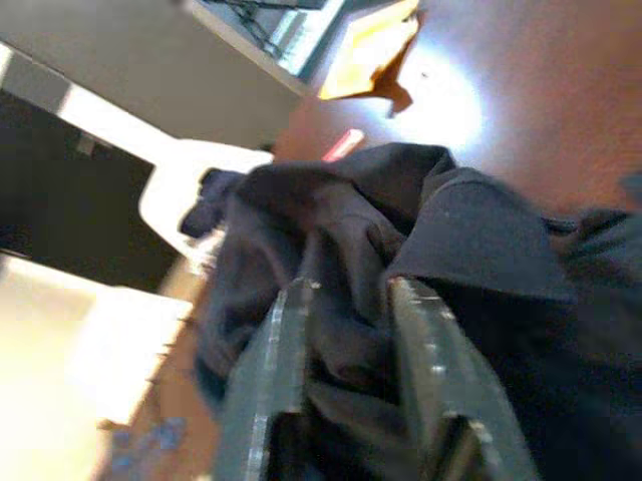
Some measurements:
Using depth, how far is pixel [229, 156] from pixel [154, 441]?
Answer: 691 millimetres
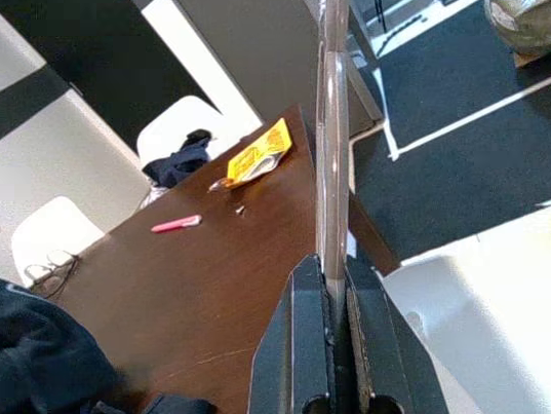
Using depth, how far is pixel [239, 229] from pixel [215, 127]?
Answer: 766 millimetres
